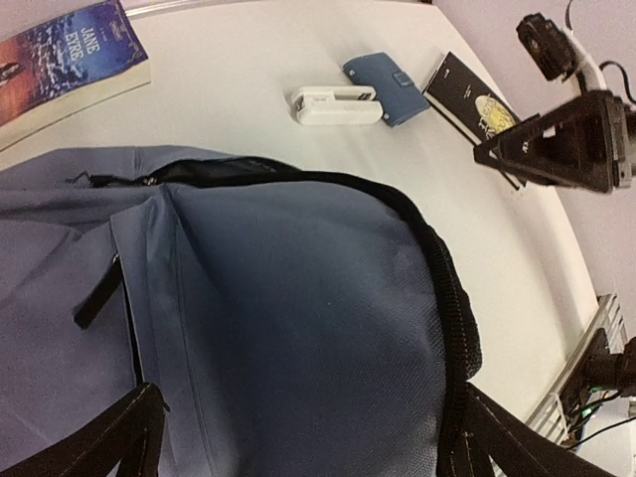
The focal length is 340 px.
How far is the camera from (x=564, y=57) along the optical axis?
182 millimetres

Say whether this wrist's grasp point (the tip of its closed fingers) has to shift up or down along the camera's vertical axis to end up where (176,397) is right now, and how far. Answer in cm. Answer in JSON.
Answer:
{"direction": "down", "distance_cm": 6.8}

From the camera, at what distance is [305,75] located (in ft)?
1.26

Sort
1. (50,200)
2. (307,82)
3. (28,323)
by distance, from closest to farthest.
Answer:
(28,323), (50,200), (307,82)

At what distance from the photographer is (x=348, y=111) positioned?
0.35 m

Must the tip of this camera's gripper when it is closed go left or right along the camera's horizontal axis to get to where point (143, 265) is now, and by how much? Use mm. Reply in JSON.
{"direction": "left", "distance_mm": 127}

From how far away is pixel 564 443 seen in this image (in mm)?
358

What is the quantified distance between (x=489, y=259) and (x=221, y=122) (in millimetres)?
367

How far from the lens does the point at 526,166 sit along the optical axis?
0.18 meters

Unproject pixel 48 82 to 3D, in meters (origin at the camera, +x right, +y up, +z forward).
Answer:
(-0.262, 0.150, 0.246)

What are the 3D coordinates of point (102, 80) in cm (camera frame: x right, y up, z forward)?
(-20.4, 15.0, 26.9)

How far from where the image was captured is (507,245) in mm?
423

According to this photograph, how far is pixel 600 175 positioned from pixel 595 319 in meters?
0.52

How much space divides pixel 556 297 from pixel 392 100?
1.315 ft

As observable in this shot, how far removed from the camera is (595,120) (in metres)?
0.15

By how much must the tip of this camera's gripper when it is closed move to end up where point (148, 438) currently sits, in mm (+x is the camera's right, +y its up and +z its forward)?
(-48, -9, -14)

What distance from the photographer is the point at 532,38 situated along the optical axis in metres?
0.20

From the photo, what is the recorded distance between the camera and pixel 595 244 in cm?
49.1

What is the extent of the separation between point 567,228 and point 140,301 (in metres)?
0.67

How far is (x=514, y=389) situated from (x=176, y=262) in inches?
17.08

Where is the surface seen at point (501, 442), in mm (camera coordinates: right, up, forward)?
(47, -51, 62)

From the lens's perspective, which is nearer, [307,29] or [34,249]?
[34,249]

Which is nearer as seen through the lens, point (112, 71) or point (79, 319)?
point (79, 319)

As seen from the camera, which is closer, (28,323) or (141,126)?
(28,323)

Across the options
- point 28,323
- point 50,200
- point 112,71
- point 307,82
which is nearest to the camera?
point 28,323

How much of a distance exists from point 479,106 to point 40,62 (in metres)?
0.60

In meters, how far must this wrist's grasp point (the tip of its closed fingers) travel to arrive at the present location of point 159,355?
0.17
